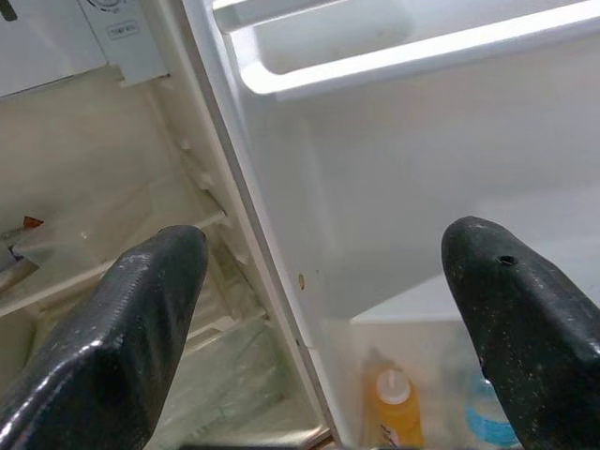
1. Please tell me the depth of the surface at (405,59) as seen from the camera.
about 19.3 cm
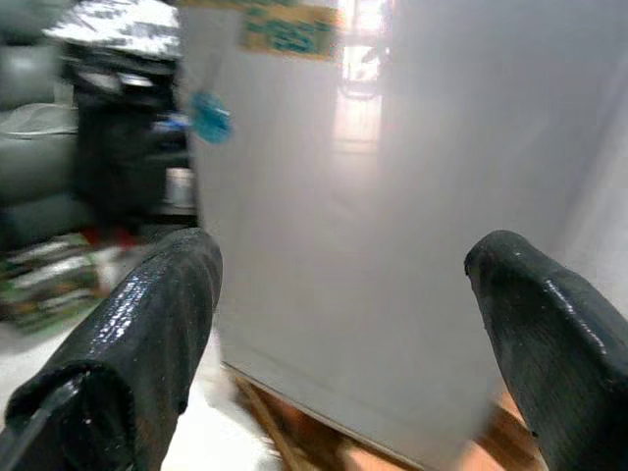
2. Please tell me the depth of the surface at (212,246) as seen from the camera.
about 9.9 cm
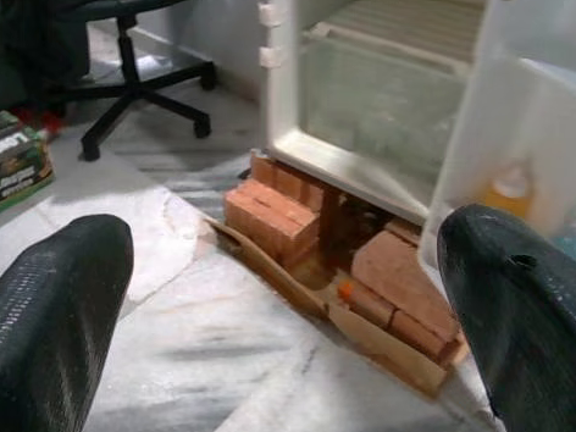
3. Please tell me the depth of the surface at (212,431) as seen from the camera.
about 79.5 cm
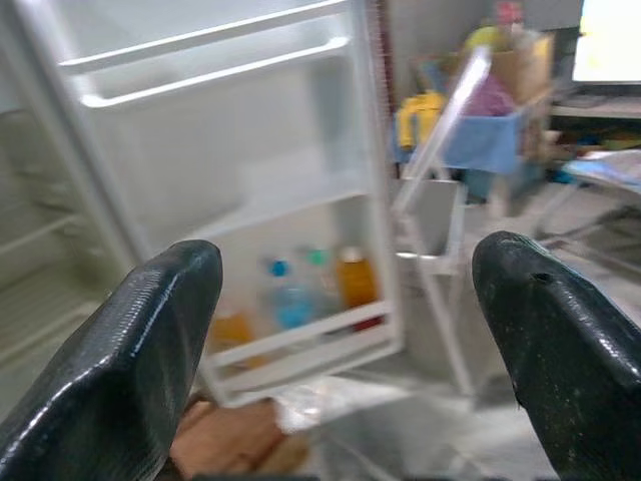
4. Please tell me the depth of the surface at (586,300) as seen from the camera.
about 6.5 cm
